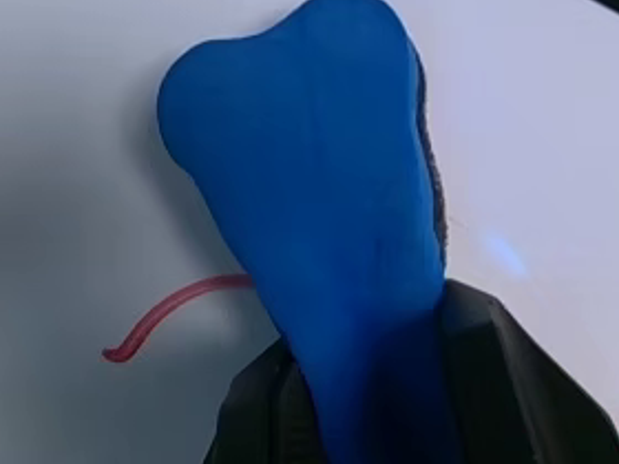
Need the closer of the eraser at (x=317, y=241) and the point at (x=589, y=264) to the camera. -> The eraser at (x=317, y=241) sits closer.
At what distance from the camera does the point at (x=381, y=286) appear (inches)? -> It's roughly 4.9 in from the lens.
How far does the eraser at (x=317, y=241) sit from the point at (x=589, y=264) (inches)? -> Looks like 2.7 in.
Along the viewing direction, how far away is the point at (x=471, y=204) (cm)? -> The depth is 17.5 cm.
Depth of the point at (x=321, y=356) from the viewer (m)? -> Close to 0.124 m.
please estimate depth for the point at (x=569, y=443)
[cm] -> Depth: 9.2 cm.
